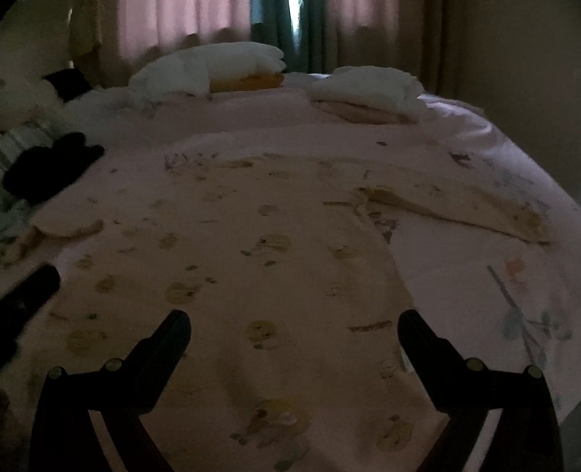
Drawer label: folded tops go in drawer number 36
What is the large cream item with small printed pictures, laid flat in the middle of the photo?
It is a long-sleeved top, spread out on a bed.
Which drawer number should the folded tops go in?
Drawer number 36
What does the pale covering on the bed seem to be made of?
Fabric
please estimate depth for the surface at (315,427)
From where the picture was taken, the surface at (315,427) is about 114 mm away.
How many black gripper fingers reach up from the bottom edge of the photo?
Two
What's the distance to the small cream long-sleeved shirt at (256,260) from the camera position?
Seen from the camera, the small cream long-sleeved shirt at (256,260) lies at a depth of 231 mm.
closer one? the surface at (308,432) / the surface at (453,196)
In this photo, of the surface at (308,432) and the surface at (453,196), the one closer to the camera is the surface at (308,432).
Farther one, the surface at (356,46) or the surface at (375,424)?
Comparing the surface at (356,46) with the surface at (375,424), the object at greater depth is the surface at (356,46).
